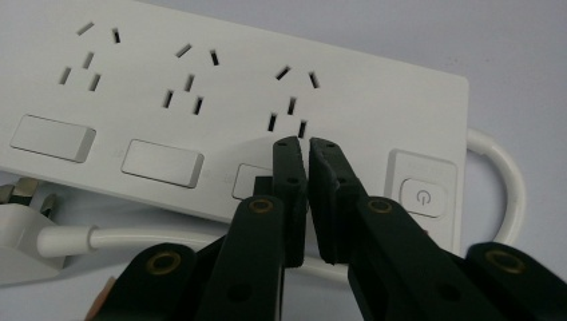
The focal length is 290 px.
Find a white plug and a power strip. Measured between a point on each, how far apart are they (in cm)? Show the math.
White plug: at (24, 266), depth: about 10.6 cm
Power strip: at (154, 94), depth: about 12.0 cm
Difference in the image plane: about 7.8 cm
Depth difference = 12.0 - 10.6 = 1.4 cm
Distance = sqrt(difference in the image plane^2 + depth difference^2) = sqrt(7.8^2 + 1.4^2) = 7.9 cm
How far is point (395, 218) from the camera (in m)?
0.070
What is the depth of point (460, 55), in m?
0.161
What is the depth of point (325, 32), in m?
0.160
